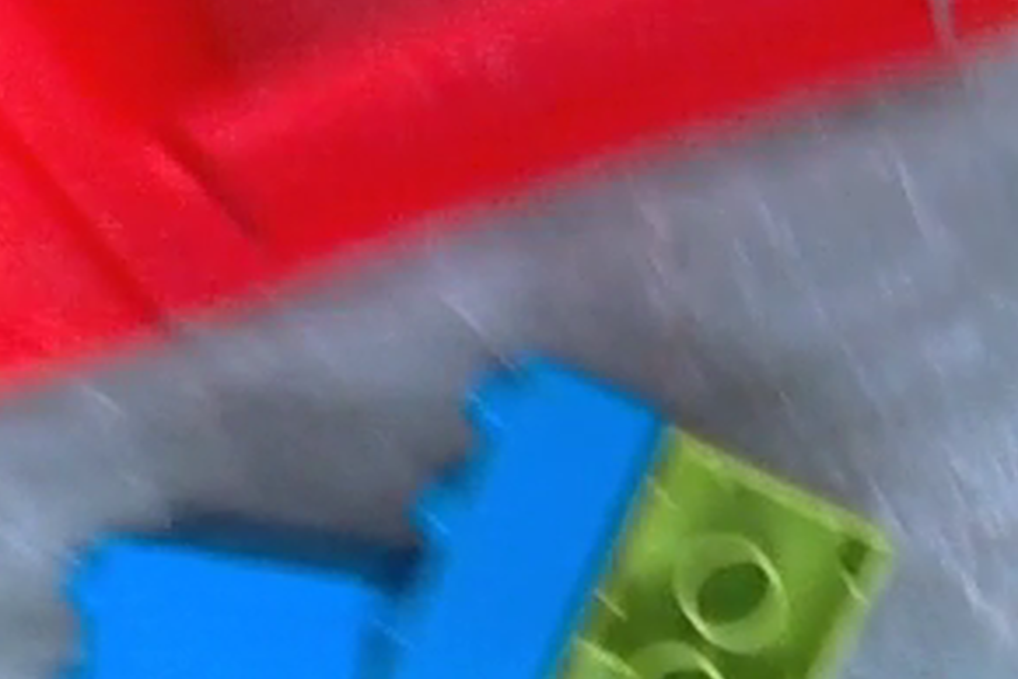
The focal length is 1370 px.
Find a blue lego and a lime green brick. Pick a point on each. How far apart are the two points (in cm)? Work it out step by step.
Blue lego: at (522, 526), depth ≈ 17.2 cm
Lime green brick: at (739, 586), depth ≈ 18.6 cm
Difference across the image ≈ 3.1 cm
Depth difference = 18.6 - 17.2 = 1.4 cm
Straight-line distance = √(difference across the image² + depth difference²) = √(3.1² + 1.4²) = 3.4 cm
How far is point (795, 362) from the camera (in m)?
0.20
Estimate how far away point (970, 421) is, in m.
0.20
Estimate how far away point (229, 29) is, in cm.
20.6
